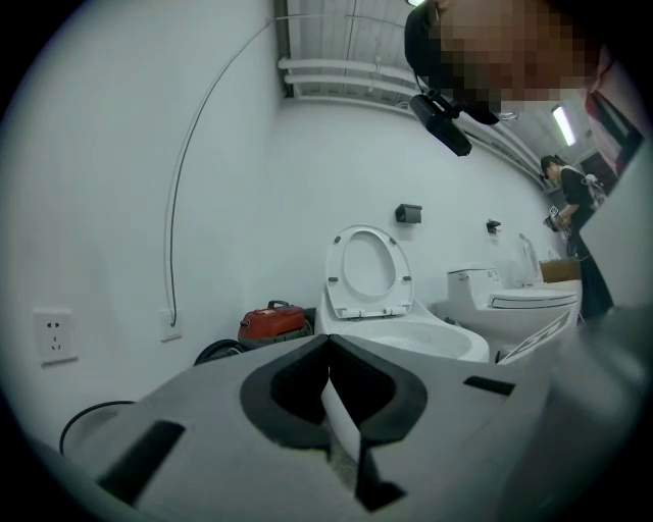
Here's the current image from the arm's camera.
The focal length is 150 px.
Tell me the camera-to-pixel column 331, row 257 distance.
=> 62.9 cm
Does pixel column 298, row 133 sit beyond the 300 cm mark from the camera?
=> No
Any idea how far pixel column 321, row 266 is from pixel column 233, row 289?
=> 54.0 cm
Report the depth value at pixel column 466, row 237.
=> 111.3 cm
